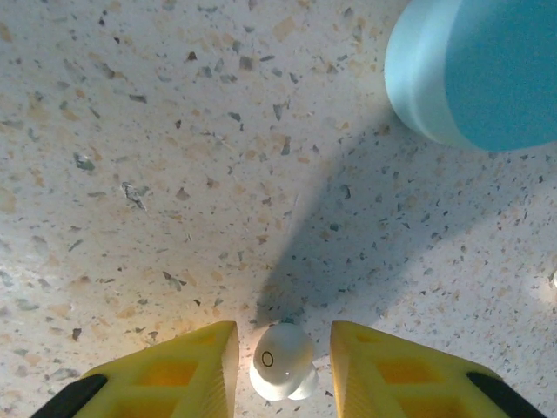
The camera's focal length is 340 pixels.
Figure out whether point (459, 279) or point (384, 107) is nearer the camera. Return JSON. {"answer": "point (384, 107)"}
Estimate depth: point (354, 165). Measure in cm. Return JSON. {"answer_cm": 9.2}
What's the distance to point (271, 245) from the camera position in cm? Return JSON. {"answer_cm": 9.2}
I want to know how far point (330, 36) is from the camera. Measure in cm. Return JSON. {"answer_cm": 7.9}
